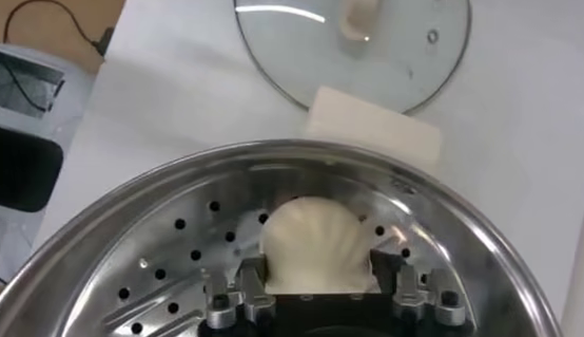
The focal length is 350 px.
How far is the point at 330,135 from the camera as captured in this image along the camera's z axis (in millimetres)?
186

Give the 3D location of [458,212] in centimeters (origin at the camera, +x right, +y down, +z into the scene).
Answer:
(8.6, 2.3, 17.4)

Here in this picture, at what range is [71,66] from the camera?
90.0cm

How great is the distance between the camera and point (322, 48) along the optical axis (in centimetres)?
40.0

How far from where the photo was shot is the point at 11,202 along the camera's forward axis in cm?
80.0

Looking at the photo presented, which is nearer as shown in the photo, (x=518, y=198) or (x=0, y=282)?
(x=518, y=198)

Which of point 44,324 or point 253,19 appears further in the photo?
point 253,19

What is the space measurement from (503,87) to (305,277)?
36.1 centimetres

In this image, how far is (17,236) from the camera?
82.3 cm

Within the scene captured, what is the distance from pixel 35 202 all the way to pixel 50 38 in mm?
574

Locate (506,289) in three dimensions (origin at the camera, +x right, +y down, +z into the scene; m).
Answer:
(0.118, 0.066, 0.182)

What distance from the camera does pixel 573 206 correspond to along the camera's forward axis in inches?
16.15

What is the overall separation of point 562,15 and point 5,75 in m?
1.160

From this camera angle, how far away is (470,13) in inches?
16.08

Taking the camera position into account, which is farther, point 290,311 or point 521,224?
point 521,224

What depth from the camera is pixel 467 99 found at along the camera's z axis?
0.409 meters

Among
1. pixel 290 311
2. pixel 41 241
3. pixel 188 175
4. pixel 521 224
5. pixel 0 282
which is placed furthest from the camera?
pixel 0 282

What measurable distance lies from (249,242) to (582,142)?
439 millimetres

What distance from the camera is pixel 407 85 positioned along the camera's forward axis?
39.9 cm

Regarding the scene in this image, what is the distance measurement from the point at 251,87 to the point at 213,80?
42 millimetres

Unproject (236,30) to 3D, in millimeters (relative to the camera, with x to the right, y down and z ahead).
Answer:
(-62, -154, 398)

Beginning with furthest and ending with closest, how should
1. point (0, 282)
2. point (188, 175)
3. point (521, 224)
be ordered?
point (0, 282) → point (521, 224) → point (188, 175)

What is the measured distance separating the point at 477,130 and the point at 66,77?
3.012 feet
